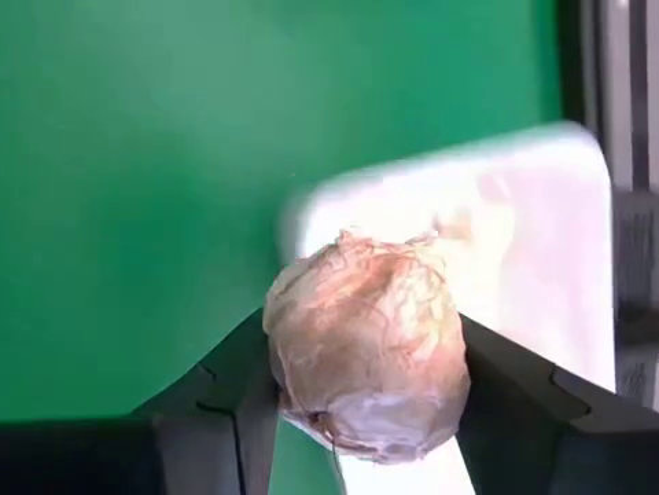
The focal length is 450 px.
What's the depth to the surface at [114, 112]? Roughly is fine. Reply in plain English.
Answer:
From where the picture was taken, the surface at [114, 112] is about 20 cm away.
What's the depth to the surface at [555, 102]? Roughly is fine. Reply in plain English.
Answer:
From where the picture was taken, the surface at [555, 102] is about 28 cm away.
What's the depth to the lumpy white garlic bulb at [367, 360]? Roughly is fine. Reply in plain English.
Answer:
From where the picture was taken, the lumpy white garlic bulb at [367, 360] is about 8 cm away.
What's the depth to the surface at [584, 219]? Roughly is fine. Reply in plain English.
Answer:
From where the picture was taken, the surface at [584, 219] is about 20 cm away.
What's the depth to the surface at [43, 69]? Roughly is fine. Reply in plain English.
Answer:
From where the picture was taken, the surface at [43, 69] is about 19 cm away.
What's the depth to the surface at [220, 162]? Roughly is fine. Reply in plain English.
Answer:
From where the picture was taken, the surface at [220, 162] is about 22 cm away.
